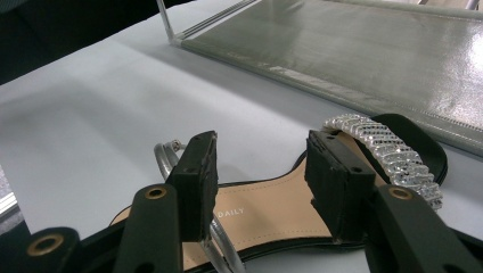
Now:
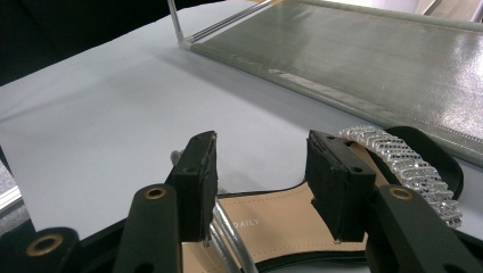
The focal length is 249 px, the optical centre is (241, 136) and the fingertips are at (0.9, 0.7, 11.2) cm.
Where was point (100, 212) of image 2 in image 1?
[93, 209]
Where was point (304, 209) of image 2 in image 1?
[290, 197]
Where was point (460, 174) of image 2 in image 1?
[444, 158]
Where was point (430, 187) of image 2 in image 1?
[410, 170]
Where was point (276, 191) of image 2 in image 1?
[263, 181]
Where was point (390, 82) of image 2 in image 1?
[378, 71]
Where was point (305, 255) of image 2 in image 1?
[290, 241]
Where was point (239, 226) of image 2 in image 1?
[224, 216]
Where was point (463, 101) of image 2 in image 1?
[449, 88]
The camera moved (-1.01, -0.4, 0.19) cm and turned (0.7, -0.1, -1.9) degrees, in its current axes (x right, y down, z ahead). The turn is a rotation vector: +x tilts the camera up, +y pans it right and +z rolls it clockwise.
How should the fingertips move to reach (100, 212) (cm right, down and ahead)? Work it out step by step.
Same point in image 1: (93, 209)
Lens distortion: small
Without the rotation = (93, 209) rotated by (-0.7, 0.1, 1.9) degrees = (91, 207)
Shift in x = 91 - 100 = -9 px, too small to triangulate
Depth by eye ≈ 21.6 cm
Right of the camera = (x - centre x) × depth / focal length = (100 - 241) × 21.6 / 249 = -12.2 cm
Down from the camera = (y - centre y) × depth / focal length = (212 - 136) × 21.6 / 249 = 6.6 cm
From the fingertips = (right, down, depth) - fingertips = (-12.2, 6.6, 21.6) - (0.9, 0.7, 11.2) = (-13.1, 5.9, 10.4) cm
If I closed now, would that point be between the fingertips? no
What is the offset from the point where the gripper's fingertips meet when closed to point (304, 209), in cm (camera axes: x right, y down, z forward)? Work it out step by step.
Same point in image 1: (290, 197)
Lens distortion: small
Without the rotation = (290, 197) rotated by (-0.7, 0.1, 1.9) degrees = (288, 202)
Shift in x = 288 - 304 = -16 px
Pixels from centre = 288 - 241 = 47 px
Depth = (focal length × move right - pixels from centre × move ahead) / shift = (249 × (-1.01) - 47 × 0.19) / (-16) = (-251.49 - 8.93) / (-16) = -260.42 / (-16) = 16.3 cm
Right of the camera = (x - centre x) × depth / focal length = (304 - 241) × 16.3 / 249 = 4.1 cm
Down from the camera = (y - centre y) × depth / focal length = (209 - 136) × 16.3 / 249 = 4.8 cm
From the fingertips = (right, down, depth) - fingertips = (4.1, 4.8, 16.3) - (0.9, 0.7, 11.2) = (3.2, 4.1, 5.1) cm
If I closed now, would that point be between the fingertips? no
